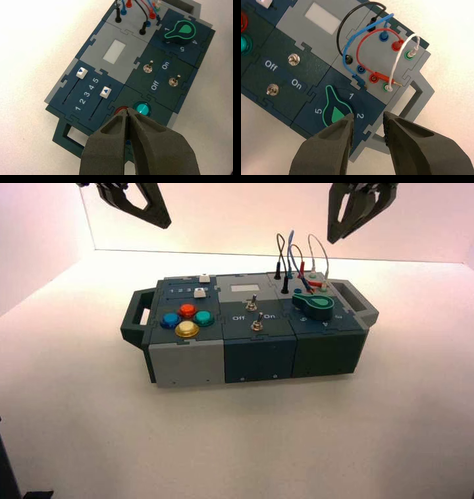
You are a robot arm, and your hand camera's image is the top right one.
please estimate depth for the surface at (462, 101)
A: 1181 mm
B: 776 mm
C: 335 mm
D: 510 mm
C
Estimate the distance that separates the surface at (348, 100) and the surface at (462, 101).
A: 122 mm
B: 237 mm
B
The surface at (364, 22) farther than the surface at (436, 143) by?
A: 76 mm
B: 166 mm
B
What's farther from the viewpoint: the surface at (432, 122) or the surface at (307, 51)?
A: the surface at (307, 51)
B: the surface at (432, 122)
B
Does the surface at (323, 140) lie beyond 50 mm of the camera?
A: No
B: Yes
B
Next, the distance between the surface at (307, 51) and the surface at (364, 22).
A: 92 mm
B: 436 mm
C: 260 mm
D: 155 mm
A
